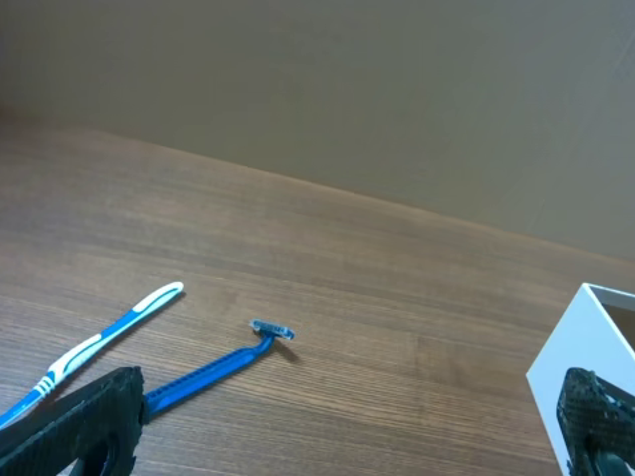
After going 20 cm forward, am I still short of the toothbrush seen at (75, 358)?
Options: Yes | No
No
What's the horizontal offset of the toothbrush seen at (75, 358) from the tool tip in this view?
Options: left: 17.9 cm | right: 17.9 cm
left: 17.9 cm
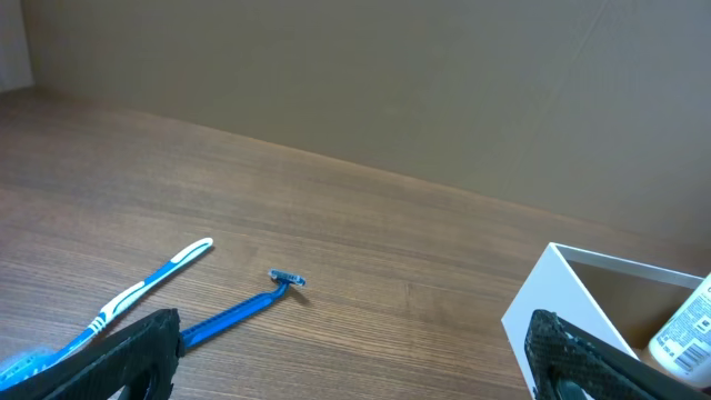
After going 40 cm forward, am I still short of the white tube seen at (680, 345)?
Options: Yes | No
No
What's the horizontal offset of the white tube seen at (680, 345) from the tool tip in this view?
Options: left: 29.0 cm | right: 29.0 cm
right: 29.0 cm
